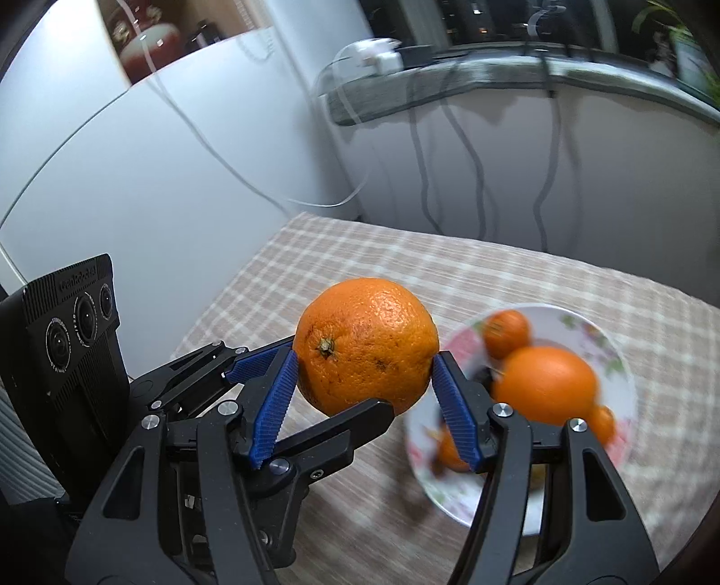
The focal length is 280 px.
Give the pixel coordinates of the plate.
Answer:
(598, 333)

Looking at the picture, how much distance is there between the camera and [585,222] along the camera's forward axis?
1.124 ft

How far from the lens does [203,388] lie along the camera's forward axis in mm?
125

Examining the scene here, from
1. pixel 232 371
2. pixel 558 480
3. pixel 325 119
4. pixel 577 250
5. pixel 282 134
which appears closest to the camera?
pixel 558 480

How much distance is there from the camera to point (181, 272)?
39.1 cm

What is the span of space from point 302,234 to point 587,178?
0.483m

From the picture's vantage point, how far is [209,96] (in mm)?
337

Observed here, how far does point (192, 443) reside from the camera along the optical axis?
0.203 feet

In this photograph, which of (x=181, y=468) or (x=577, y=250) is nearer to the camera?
(x=181, y=468)

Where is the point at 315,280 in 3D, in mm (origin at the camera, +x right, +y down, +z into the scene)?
(-62, -6, 374)

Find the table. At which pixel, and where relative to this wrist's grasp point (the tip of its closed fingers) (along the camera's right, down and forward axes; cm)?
(531, 288), offset (16.9, -3.2, 11.2)

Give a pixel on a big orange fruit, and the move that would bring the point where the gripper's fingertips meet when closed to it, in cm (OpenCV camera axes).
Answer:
(544, 383), offset (10.3, 2.0, -0.4)

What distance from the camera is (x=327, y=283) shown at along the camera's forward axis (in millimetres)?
359

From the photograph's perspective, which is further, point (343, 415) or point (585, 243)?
point (585, 243)

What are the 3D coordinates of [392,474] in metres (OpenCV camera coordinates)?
(0.024, 0.146, 0.177)

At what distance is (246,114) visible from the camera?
403 mm

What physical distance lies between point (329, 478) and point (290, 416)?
77 millimetres

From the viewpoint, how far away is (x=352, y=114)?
1.485ft

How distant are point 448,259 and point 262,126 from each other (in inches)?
16.07

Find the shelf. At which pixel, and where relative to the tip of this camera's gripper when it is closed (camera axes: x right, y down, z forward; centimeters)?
[450,90], offset (13.2, -32.6, 19.7)

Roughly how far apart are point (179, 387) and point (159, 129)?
40.7cm
